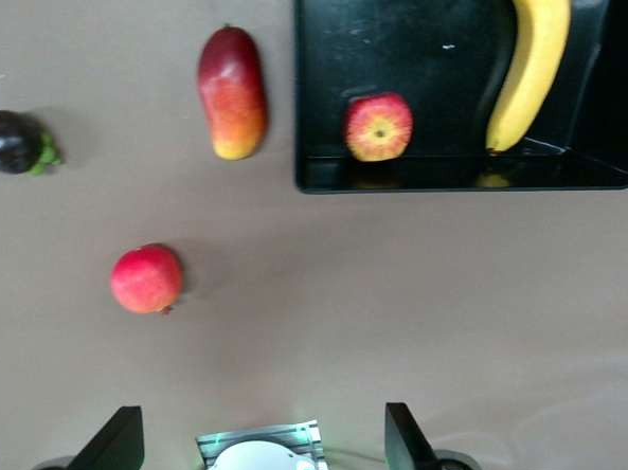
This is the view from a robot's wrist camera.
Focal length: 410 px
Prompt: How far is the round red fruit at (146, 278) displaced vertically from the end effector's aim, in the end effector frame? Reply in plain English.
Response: The TCP, moving up or down in the tool frame to center on the round red fruit at (146, 278), needs to go 1.4 cm up.

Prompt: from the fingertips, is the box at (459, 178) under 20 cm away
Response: Nope.

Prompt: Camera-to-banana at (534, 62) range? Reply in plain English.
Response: The banana at (534, 62) is at a depth of 38.4 cm.

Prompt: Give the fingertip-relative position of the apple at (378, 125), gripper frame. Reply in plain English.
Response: For the tool tip to get to the apple at (378, 125), move it 9.1 cm to the right, 16.7 cm up and 23.6 cm forward.

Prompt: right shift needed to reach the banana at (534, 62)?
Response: Yep.

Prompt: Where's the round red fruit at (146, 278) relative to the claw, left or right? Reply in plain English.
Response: Horizontally, the round red fruit at (146, 278) is offset from the gripper to the left.

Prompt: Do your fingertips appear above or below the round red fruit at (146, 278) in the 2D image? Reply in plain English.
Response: In the 2D image, the fingertips are below the round red fruit at (146, 278).

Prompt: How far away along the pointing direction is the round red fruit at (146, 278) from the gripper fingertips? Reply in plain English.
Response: The axial distance from the jaws to the round red fruit at (146, 278) is 29.4 cm.

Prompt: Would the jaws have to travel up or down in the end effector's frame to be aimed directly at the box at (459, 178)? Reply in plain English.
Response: In the gripper's frame, pointing straight at the box at (459, 178) requires the gripper to move up.

